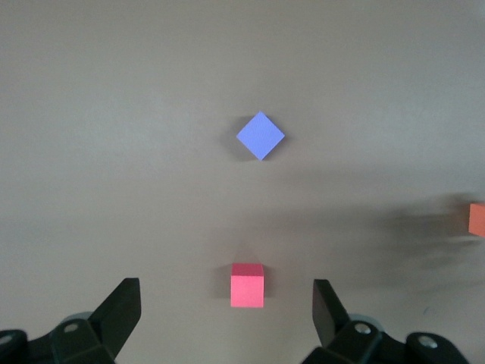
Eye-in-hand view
**How far away does point x=293, y=321 sit from the point where this was shot? Reply in plain English.**
Roughly 608mm.

**Distance of the purple cube @ x=259, y=136 relative to the pinkish-red cube @ x=248, y=285? Reply in plain English.**
I'd say 269mm.

**Length of the straight line joining point x=328, y=106 and point x=45, y=46? Reply in plain English.**
Best guess: 534mm.

